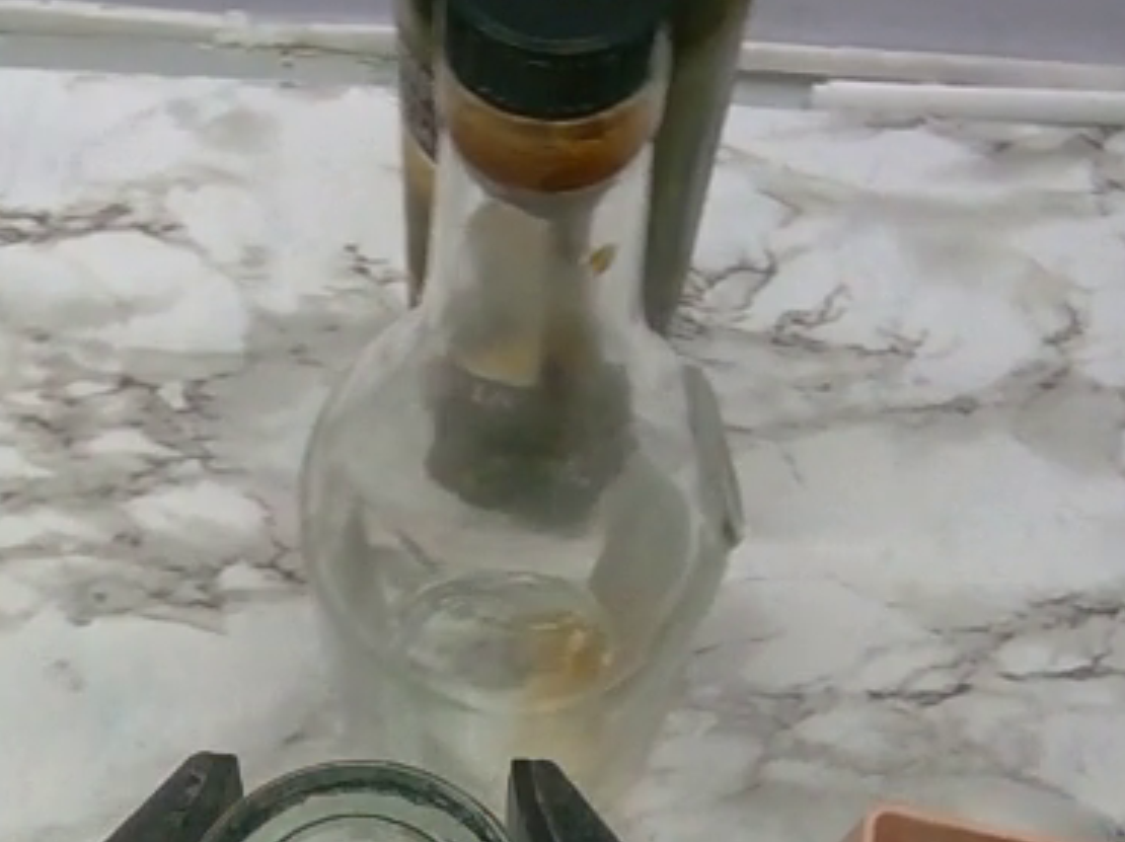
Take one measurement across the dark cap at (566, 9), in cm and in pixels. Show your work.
Actual size ≈ 2.6 cm
Edges: (445, 9), (667, 9)
Apparent size = 667 - 445 = 222 px
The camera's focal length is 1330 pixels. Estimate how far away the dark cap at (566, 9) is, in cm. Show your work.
Depth = focal length * actual size / apparent size = 1330 * 2.6 / 222 = 15.6 cm
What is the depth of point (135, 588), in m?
0.41
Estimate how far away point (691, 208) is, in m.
0.30
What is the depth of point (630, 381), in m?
0.22
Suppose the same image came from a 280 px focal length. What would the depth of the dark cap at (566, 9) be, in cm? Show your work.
Depth = focal length * actual size / apparent size = 280 * 2.6 / 222 = 3.3 cm
